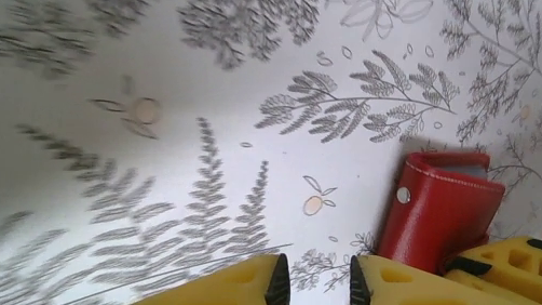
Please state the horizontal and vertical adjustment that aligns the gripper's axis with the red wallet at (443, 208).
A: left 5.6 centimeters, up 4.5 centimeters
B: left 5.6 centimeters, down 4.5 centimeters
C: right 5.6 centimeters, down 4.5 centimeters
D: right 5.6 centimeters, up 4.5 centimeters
C
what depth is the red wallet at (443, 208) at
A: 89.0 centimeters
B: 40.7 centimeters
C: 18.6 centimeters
C
